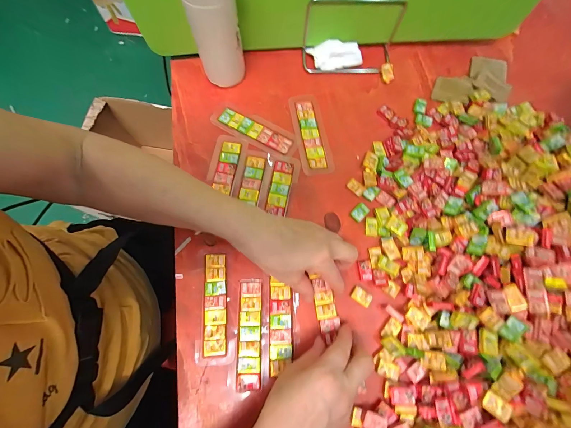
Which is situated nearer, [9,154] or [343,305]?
[9,154]

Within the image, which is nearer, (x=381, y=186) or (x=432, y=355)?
(x=432, y=355)

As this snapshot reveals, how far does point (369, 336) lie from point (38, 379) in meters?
0.34

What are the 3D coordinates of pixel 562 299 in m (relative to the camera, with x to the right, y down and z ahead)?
(0.299, 0.093, 0.287)

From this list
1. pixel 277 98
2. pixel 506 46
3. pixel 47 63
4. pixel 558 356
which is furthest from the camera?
pixel 47 63

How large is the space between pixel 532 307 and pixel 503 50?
1.512ft

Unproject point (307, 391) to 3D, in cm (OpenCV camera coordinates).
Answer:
(2.0, 16.2, 24.3)

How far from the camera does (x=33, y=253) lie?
0.25 meters

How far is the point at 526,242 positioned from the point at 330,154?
0.872 ft

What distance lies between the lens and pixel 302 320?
1.105 ft

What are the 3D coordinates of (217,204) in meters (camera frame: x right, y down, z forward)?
(-0.070, -0.010, 0.274)

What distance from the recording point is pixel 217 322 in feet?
1.07

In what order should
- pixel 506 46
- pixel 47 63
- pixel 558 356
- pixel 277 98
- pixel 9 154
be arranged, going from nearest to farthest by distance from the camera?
pixel 9 154, pixel 558 356, pixel 277 98, pixel 506 46, pixel 47 63

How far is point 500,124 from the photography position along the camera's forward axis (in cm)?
40.3

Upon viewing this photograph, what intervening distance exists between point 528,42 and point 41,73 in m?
2.21

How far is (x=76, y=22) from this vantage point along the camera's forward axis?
135.4cm

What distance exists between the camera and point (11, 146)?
0.23 metres

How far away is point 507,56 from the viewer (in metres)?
0.49

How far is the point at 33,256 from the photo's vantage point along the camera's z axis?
0.24 metres

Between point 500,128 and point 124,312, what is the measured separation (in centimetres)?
59.7

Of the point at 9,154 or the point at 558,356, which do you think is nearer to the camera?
the point at 9,154

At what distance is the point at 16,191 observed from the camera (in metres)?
0.26

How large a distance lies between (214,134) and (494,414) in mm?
476
